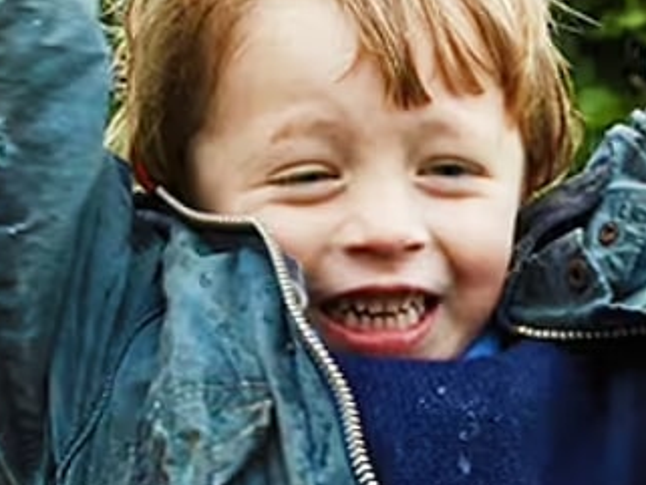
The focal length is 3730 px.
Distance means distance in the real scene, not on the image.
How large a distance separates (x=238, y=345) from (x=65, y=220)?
4.1 inches

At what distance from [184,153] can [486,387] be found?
0.21 metres

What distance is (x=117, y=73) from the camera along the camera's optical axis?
7.25 feet

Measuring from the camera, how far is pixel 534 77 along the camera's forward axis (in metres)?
1.95

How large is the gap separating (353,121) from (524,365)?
0.16 metres

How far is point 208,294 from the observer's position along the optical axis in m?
1.79

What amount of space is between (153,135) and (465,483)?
0.26m

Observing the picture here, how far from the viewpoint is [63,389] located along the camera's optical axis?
1.80 metres

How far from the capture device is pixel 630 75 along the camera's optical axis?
189 inches

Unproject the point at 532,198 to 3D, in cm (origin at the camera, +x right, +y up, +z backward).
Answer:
(11, 2, -200)

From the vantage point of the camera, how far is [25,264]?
175 cm

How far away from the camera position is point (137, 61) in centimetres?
195

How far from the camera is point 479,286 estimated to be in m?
1.88

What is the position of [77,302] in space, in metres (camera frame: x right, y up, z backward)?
(-0.12, -0.03, -1.80)

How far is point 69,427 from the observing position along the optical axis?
1.81 metres

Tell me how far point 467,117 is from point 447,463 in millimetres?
173

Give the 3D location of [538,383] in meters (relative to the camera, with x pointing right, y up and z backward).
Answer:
(0.11, -0.07, -1.88)

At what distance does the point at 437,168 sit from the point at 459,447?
140mm
